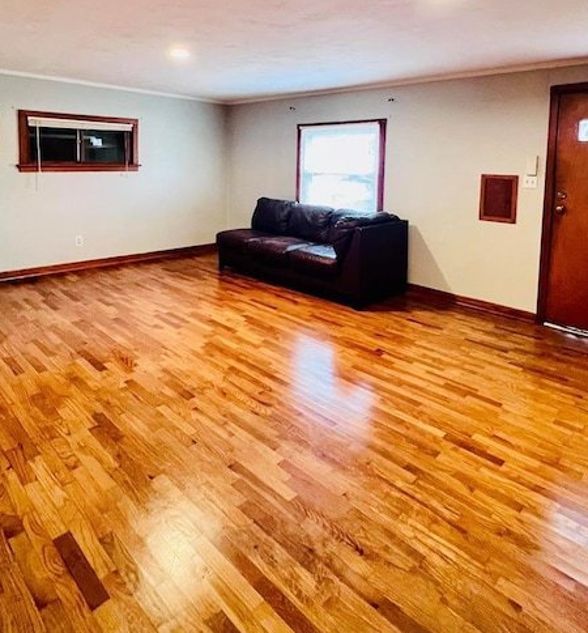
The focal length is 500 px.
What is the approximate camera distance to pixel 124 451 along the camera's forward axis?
8.40 feet

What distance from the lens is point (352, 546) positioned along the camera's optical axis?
198 cm

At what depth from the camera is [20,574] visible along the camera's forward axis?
5.96 ft

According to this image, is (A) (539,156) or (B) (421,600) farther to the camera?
(A) (539,156)

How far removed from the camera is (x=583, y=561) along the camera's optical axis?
1.91 metres

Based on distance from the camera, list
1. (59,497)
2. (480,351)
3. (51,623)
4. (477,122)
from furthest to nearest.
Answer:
(477,122) → (480,351) → (59,497) → (51,623)

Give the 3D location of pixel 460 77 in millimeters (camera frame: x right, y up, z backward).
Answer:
(1651, 2367, -4931)

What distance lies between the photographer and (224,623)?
5.40 ft

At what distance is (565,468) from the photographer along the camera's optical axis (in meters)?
2.49

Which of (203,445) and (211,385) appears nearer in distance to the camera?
(203,445)

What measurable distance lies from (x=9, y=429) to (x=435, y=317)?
3683mm

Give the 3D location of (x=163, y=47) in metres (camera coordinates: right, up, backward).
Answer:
(-1.07, 2.21, -4.08)

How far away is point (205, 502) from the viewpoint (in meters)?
2.20

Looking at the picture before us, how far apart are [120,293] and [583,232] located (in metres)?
4.58

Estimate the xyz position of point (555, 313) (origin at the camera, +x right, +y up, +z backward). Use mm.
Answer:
(2408, 35, -4631)

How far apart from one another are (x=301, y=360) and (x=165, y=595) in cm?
221

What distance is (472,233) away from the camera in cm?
512

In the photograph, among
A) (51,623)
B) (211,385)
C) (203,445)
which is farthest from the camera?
(211,385)

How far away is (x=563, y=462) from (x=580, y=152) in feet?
9.63

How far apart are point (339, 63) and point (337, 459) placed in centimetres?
365

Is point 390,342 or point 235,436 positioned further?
point 390,342

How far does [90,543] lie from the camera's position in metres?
1.96

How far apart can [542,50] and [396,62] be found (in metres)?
1.18
